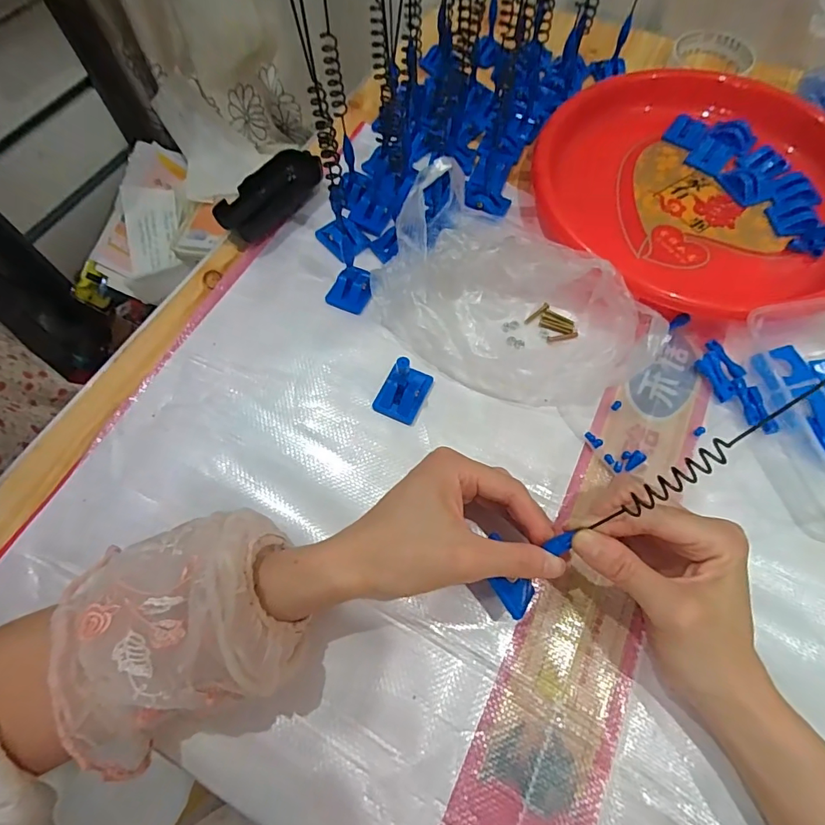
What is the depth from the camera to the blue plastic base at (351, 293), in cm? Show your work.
Opposite edges: (363, 269), (342, 310)
Real size across the line of sight ≈ 4.0 cm
Size in pixels = √((363 − 342)² + (310 − 269)²) = 46 px
Focal length ≈ 460 px
Distance from the camera = focal length × real size ÷ size in pixels = 460 × 4.0 ÷ 46 = 40.0 cm
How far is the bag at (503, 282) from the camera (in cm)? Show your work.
Opposite edges: (405, 199), (650, 363)
Real size across the line of sight ≈ 22.6 cm
Size in pixels = √((650 − 405)² + (363 − 199)²) = 295 px
Distance from the camera = focal length × real size ÷ size in pixels = 460 × 22.6 ÷ 295 = 35.2 cm
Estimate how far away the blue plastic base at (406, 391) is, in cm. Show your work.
Opposite edges: (408, 358), (378, 413)
Real size across the line of sight ≈ 4.8 cm
Size in pixels = √((408 − 378)² + (413 − 358)²) = 63 px
Distance from the camera = focal length × real size ÷ size in pixels = 460 × 4.8 ÷ 63 = 35.0 cm
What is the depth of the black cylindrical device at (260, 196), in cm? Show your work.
Opposite edges: (229, 232), (315, 155)
Real size across the line of sight ≈ 10.8 cm
Size in pixels = √((315 − 229)² + (232 − 155)²) = 115 px
Distance from the camera = focal length × real size ÷ size in pixels = 460 × 10.8 ÷ 115 = 43.2 cm
